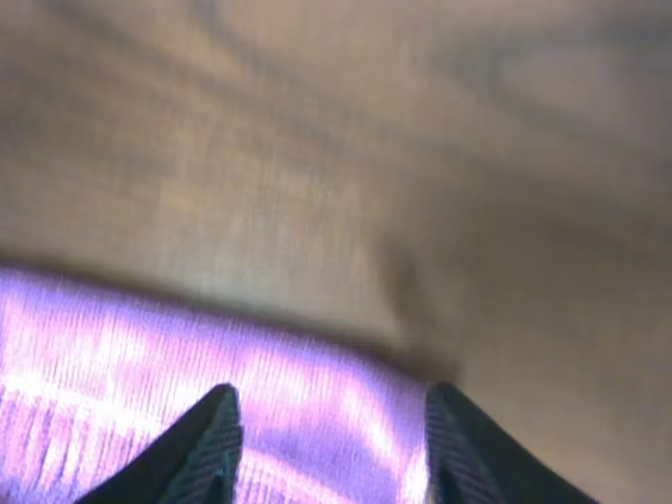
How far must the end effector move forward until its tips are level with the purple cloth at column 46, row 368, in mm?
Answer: 61 millimeters
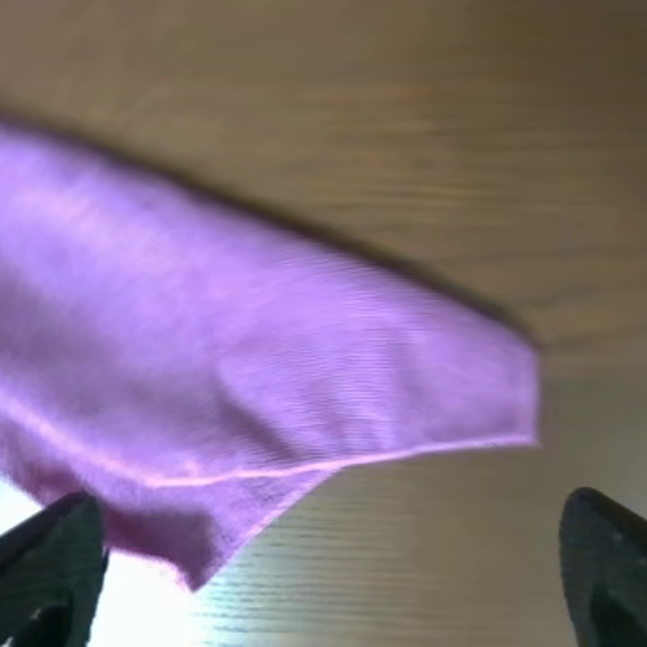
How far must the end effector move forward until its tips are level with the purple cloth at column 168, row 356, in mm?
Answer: 174 millimeters
